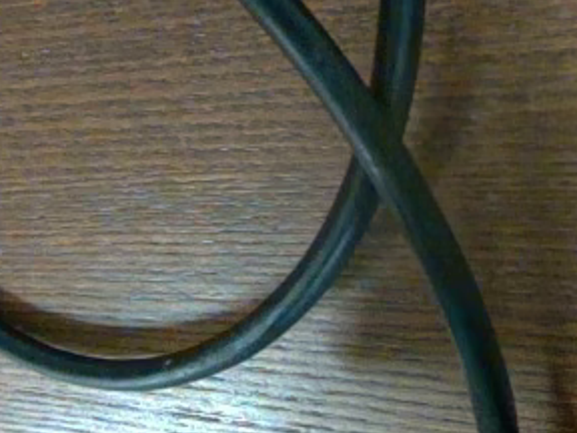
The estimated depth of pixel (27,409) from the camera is 0.148 m.
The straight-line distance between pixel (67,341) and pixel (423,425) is 0.075 m.
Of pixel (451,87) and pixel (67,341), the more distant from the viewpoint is pixel (67,341).
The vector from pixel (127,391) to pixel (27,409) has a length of 0.030 m.
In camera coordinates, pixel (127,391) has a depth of 0.133 m.
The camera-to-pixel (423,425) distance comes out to 0.102 m.
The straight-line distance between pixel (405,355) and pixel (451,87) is 0.042 m.
